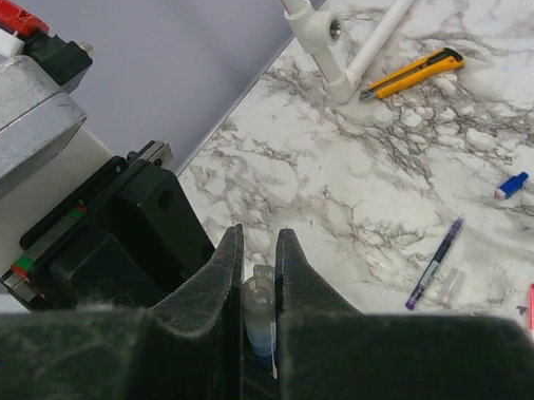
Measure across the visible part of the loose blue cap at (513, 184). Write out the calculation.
Physical size ~ 4.2 cm
Endpoints: (495, 198), (527, 174)
Size in the image = sqrt((527 - 495)**2 + (198 - 174)**2) = 40 px
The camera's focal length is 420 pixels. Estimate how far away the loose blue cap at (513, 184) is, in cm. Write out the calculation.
Depth = focal length * physical size / size in the image = 420 * 4.2 / 40 = 44.1 cm
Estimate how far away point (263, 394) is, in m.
0.17
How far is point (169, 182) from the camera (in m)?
0.16
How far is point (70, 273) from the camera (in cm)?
13.1
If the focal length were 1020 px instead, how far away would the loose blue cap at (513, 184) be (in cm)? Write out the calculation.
Depth = focal length * physical size / size in the image = 1020 * 4.2 / 40 = 107.1 cm
